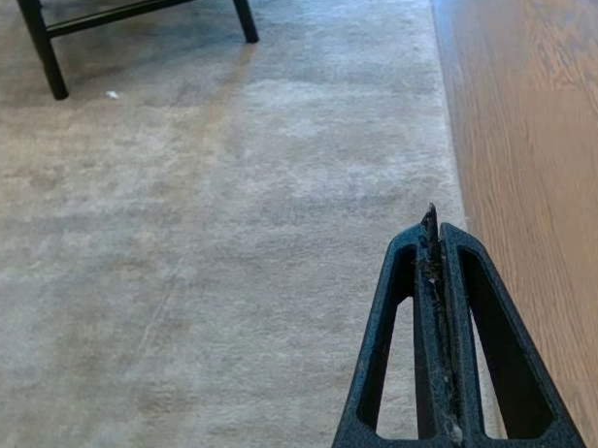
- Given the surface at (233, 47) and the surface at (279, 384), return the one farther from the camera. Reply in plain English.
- The surface at (233, 47) sits farther back.
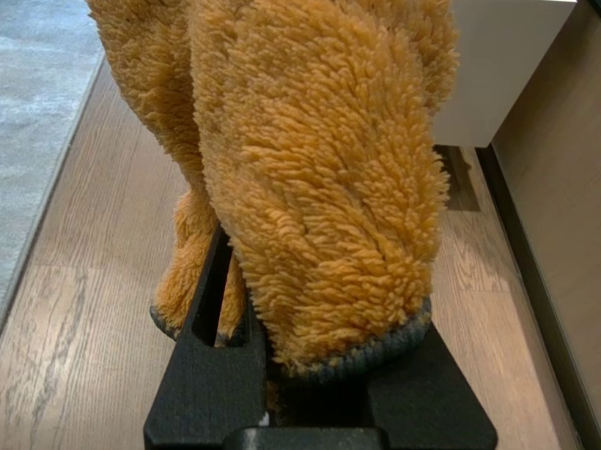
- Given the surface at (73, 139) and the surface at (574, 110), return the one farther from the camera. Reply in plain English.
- The surface at (73, 139) sits farther back.
